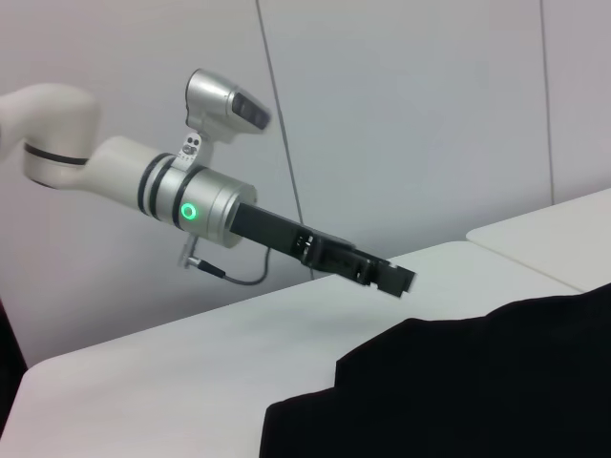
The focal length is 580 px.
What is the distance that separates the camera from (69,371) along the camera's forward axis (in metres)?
0.653

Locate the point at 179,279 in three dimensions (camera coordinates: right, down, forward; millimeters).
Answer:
(-183, 68, 809)

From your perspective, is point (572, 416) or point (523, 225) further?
point (523, 225)

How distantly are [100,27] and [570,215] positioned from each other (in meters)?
0.665

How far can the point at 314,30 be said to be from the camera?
75.3cm

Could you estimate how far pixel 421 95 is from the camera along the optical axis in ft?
2.649

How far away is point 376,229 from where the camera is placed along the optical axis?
85.7 centimetres

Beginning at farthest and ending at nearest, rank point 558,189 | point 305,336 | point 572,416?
1. point 558,189
2. point 305,336
3. point 572,416

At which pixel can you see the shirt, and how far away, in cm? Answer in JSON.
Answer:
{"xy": [478, 381], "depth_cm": 48.0}

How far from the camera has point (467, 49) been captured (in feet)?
2.627

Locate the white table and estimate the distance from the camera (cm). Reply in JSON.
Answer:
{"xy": [190, 362], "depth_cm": 62.2}

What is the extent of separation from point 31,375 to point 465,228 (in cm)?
61.9

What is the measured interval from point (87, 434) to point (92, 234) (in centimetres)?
31.0

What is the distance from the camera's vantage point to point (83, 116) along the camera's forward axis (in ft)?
1.547

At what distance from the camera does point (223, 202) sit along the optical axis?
471mm

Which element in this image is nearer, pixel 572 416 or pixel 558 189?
pixel 572 416

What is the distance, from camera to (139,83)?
2.401 ft

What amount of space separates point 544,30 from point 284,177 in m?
0.417

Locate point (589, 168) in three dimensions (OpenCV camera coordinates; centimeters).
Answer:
(42.8, -9.6, 89.9)
